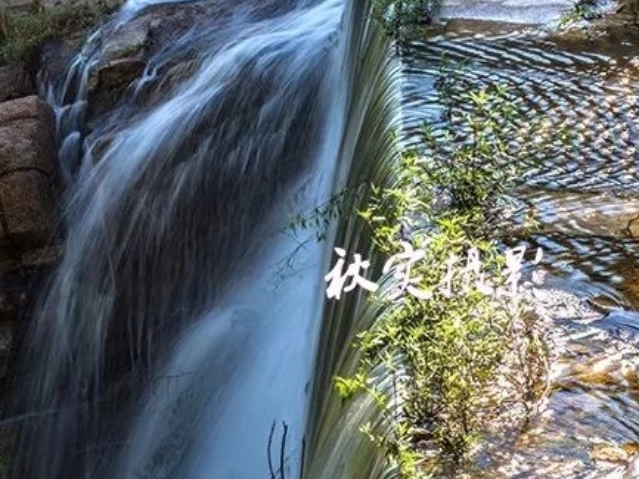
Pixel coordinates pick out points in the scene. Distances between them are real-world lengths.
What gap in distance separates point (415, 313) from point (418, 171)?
2.42ft

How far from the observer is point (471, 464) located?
3.08 meters

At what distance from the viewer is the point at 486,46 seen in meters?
5.28

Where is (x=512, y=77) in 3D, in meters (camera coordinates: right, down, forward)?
(0.73, -0.62, 5.01)

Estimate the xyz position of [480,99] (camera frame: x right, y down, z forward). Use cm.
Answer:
(55, -48, 450)

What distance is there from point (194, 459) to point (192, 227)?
5.35 ft

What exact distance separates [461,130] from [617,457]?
176 centimetres

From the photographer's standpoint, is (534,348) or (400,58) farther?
(400,58)

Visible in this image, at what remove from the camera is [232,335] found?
674cm

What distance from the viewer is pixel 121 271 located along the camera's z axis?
7.88 meters

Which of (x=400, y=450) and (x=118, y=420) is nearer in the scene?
(x=400, y=450)

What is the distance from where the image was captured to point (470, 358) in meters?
3.32

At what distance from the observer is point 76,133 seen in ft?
29.8

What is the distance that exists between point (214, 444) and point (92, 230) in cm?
234

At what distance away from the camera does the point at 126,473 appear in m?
7.07

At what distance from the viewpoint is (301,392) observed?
5851 millimetres

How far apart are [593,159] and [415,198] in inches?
30.0

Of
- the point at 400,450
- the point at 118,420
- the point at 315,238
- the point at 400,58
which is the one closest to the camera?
the point at 400,450

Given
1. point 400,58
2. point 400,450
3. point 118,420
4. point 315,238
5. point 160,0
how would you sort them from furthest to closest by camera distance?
point 160,0 > point 118,420 > point 315,238 > point 400,58 > point 400,450

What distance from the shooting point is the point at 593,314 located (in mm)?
3604

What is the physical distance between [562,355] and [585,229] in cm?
68

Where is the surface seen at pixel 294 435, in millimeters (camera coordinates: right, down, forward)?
(-107, 845, 5719)

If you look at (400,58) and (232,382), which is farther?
(232,382)
